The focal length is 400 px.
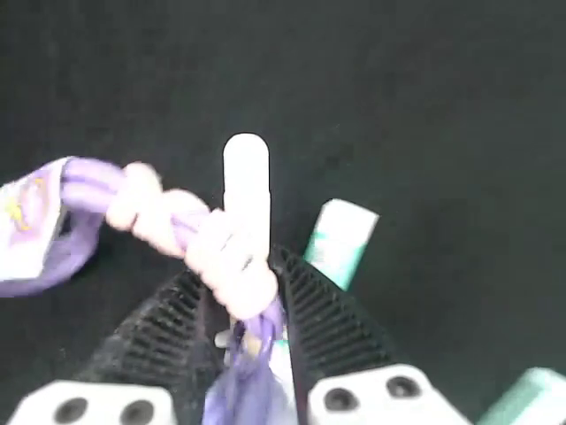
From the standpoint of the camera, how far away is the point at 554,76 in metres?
0.181

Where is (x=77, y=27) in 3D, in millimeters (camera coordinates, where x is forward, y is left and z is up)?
(146, 73, 66)

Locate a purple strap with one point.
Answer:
(88, 184)

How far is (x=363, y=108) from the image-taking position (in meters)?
0.170

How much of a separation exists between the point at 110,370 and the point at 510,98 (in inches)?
7.38

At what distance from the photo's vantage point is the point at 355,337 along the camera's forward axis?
9.6 cm

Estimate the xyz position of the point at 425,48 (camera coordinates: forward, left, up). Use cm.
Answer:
(17.0, -6.3, 6.8)

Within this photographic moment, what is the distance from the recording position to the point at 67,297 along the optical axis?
0.156 meters

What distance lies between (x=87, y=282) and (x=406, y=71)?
15.6 cm

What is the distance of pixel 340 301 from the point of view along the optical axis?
0.352 feet

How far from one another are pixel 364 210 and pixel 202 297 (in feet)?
0.300

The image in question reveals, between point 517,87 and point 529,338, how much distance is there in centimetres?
12.0

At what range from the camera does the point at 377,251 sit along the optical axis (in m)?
0.179

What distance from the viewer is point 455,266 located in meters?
0.187

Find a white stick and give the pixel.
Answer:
(247, 181)

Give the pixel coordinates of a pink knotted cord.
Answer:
(154, 210)

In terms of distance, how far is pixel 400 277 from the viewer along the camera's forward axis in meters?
0.182
